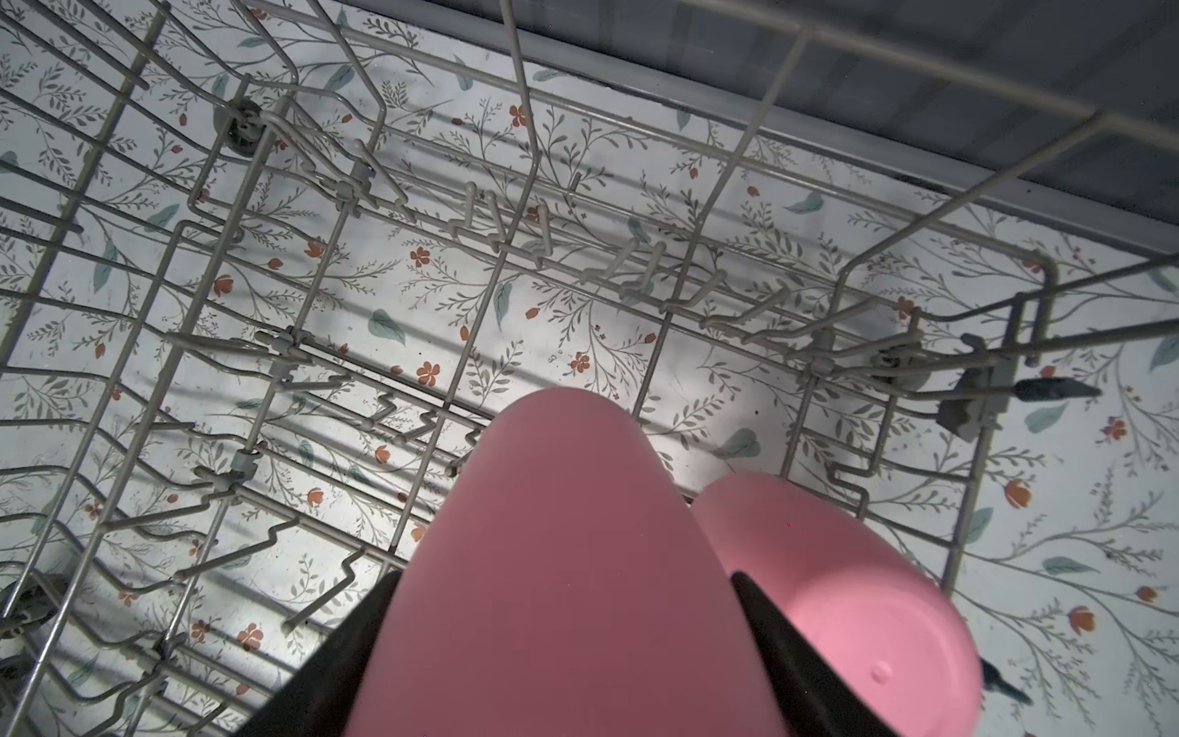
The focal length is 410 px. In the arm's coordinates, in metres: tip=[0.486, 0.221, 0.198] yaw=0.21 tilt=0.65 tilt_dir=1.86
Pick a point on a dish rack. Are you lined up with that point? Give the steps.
Dish rack: pixel (661, 280)
Going straight down, the gripper lands at: (579, 491)
Error right in the image ~ 0.059 m
Error up in the image ~ 0.136 m
Image right, in the arm's axes = (cos(yaw), sin(yaw)) = (cos(0.21), sin(0.21)) = (0.978, 0.208)
Image up, in the arm's axes = (-sin(yaw), cos(yaw)) = (-0.208, 0.978)
Move = error right * image right + error up * image up = 0.059 * (0.978, 0.208) + 0.136 * (-0.208, 0.978) = (0.029, 0.145) m
Target = tip + move = (0.486, 0.221) + (0.029, 0.145) = (0.515, 0.366) m
Length of the move = sqrt(0.029**2 + 0.145**2) = 0.148 m
Lined up (within 0.02 m)? 0.148 >= 0.02, so no
